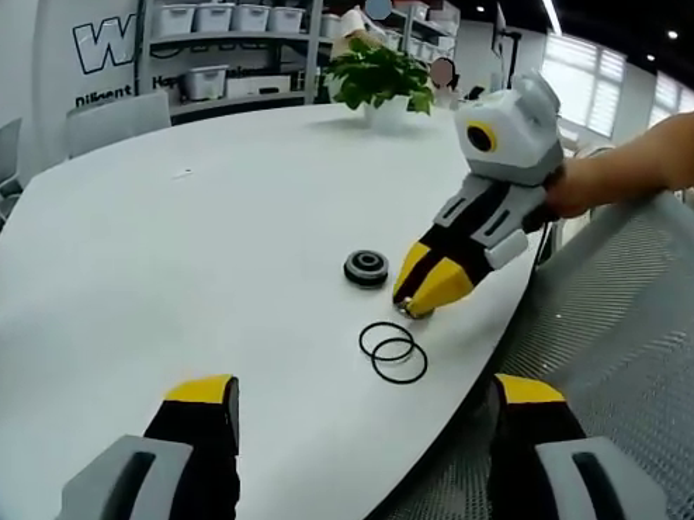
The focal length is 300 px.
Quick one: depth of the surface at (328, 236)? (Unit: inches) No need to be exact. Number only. 14
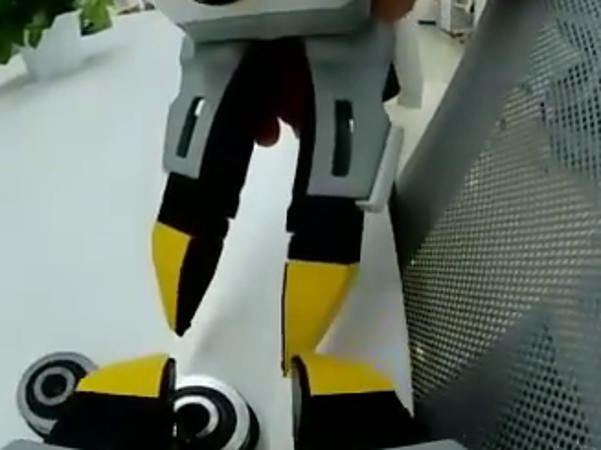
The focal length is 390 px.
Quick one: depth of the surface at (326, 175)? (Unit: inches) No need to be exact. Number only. 5
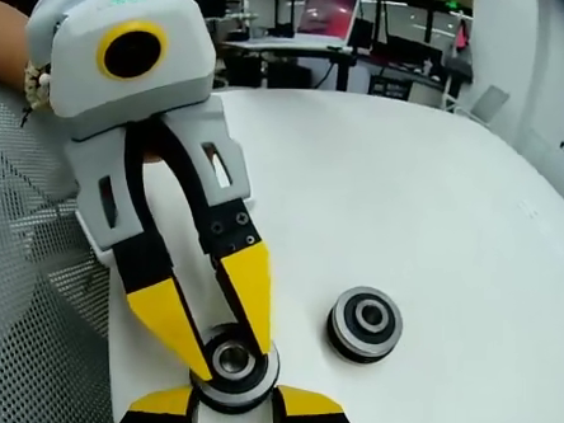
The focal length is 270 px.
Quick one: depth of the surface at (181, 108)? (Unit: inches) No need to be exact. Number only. 4
